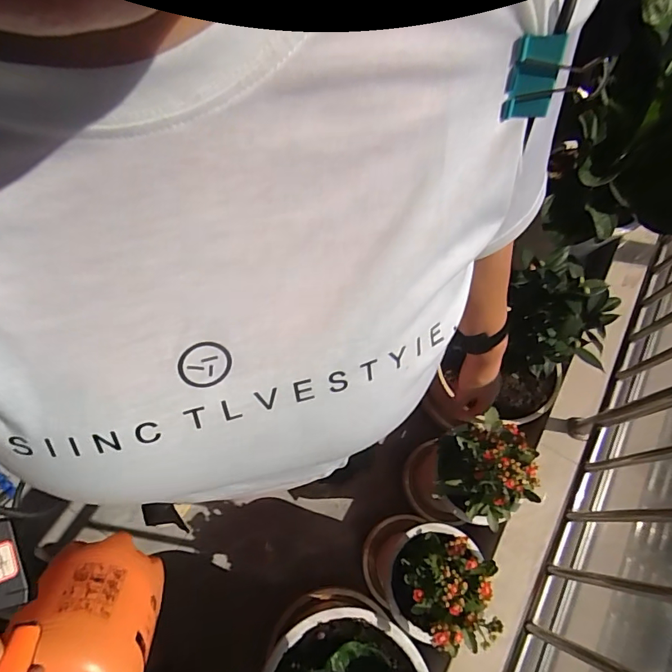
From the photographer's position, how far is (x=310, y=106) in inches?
6.43

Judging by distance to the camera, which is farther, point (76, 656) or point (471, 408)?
point (471, 408)

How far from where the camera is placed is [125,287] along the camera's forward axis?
6.82 inches

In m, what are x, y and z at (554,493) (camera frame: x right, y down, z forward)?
(0.524, 0.377, 1.067)

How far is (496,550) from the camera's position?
1.056 meters

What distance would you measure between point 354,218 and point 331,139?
0.034m

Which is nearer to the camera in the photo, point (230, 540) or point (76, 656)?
point (76, 656)

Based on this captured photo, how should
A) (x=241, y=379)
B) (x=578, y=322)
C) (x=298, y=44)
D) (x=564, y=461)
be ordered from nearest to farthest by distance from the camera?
(x=298, y=44) → (x=241, y=379) → (x=578, y=322) → (x=564, y=461)

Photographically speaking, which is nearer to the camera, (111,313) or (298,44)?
(298,44)

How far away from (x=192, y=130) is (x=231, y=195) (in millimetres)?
25

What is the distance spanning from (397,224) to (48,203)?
0.451 ft

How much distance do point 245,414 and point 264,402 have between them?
0.037 ft

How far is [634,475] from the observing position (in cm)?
106.4

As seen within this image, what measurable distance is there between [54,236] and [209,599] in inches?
51.11

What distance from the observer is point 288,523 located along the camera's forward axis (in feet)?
4.373

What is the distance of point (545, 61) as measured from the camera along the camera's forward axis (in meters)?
0.189

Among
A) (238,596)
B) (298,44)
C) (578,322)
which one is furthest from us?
(238,596)

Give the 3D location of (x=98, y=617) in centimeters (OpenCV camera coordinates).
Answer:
(-24.7, 29.4, 46.4)

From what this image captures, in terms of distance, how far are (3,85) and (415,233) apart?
0.517ft

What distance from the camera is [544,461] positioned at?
1.127 metres

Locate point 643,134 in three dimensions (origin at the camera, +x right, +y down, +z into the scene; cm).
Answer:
(78.2, -51.1, 113.2)

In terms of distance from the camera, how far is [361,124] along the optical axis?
0.174 m

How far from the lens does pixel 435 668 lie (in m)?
0.950
